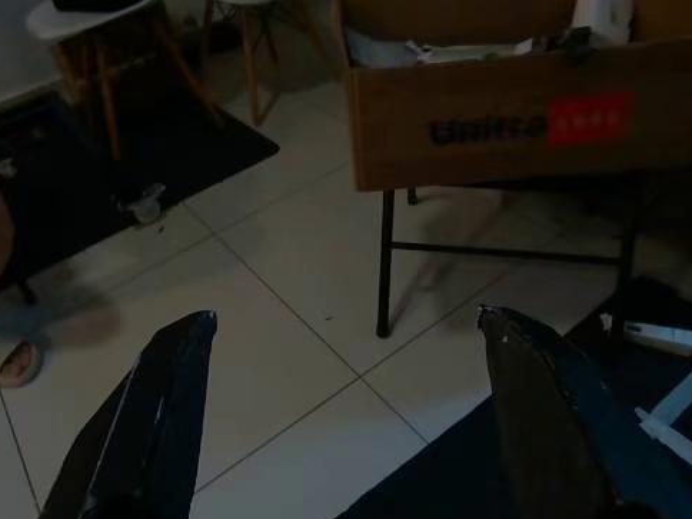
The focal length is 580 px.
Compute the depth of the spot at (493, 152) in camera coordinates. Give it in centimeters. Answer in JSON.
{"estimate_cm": 76.0}
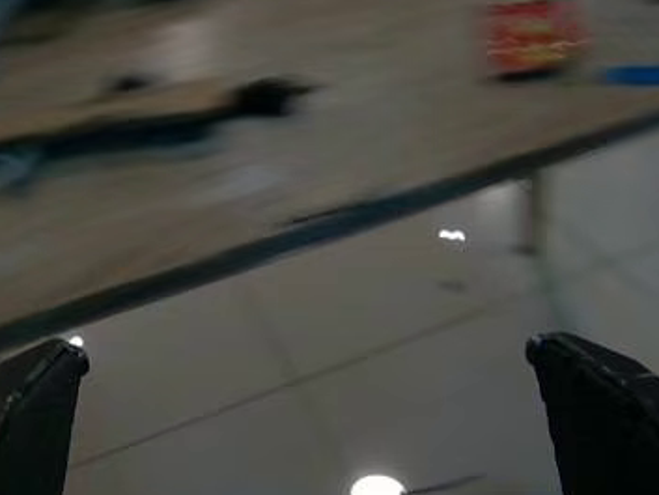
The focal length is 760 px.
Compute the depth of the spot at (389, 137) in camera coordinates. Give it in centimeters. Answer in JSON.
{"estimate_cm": 37.3}
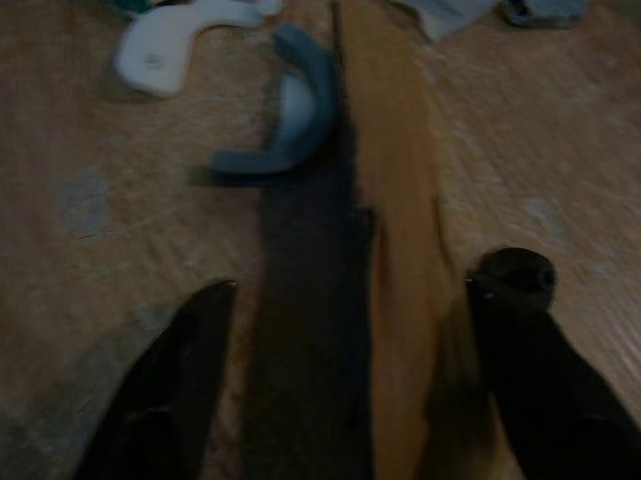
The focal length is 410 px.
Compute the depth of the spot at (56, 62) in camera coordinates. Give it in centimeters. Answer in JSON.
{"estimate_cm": 14.6}
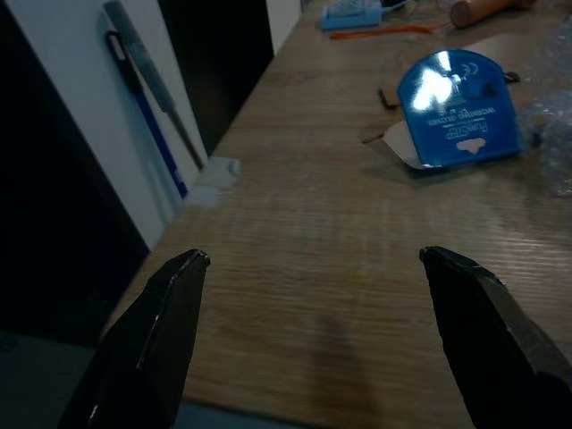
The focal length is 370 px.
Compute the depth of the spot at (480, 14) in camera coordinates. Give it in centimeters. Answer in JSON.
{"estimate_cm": 41.4}
